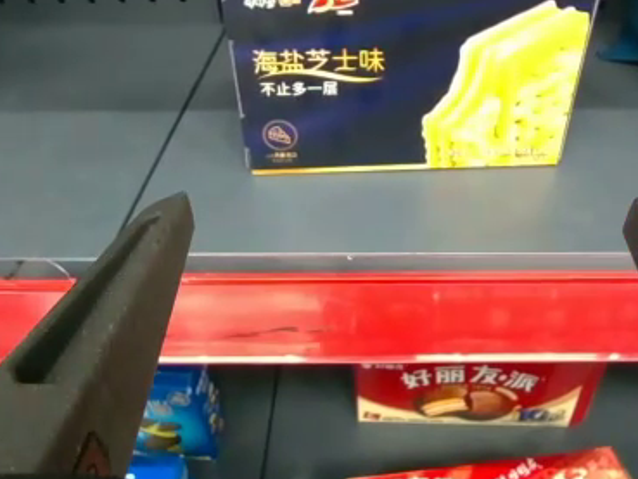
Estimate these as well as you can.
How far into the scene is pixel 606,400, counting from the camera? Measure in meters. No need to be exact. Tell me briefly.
The estimated depth of pixel 606,400 from the camera is 0.65 meters.
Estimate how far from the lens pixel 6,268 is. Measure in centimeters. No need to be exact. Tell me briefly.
The z-distance from the camera to pixel 6,268 is 26 centimeters.
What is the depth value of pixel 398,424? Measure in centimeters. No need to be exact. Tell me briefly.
Pixel 398,424 appears at a camera distance of 65 centimeters.
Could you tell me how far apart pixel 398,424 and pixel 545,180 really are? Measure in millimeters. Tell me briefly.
The direct distance between pixel 398,424 and pixel 545,180 works out to 441 millimeters.
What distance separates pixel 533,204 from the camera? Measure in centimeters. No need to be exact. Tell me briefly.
The camera sees pixel 533,204 at a depth of 27 centimeters.
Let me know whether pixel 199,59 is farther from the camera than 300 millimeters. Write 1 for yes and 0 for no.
1
